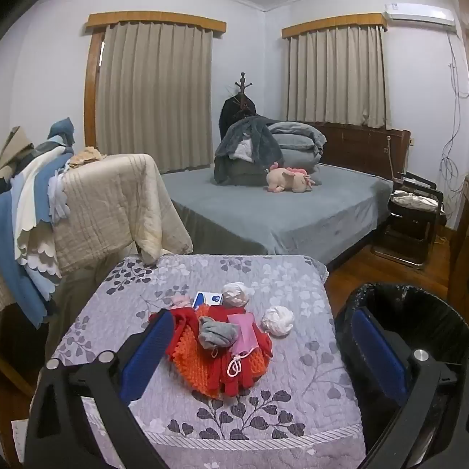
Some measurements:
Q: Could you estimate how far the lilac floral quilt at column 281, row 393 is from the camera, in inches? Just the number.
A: 10.9
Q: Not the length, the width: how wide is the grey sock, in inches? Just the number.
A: 2.1
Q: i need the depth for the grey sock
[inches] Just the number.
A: 10.8
